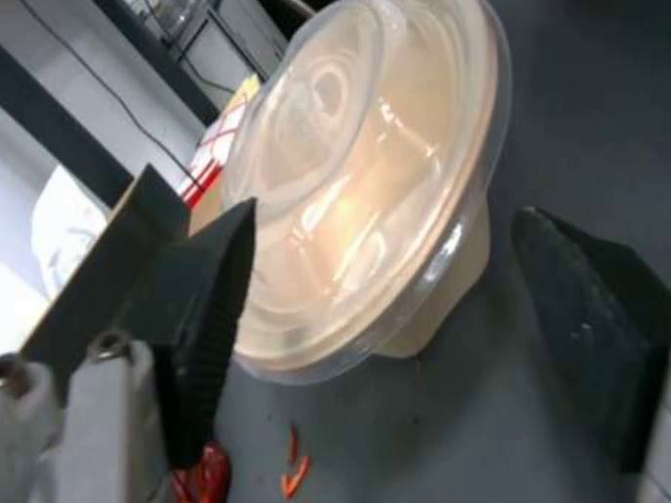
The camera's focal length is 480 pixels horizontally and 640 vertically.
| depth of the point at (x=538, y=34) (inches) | 10 |
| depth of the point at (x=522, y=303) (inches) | 8 |
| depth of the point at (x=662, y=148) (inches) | 7 |
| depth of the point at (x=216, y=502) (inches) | 11 |
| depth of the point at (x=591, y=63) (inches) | 9 |
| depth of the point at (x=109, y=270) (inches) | 21 |
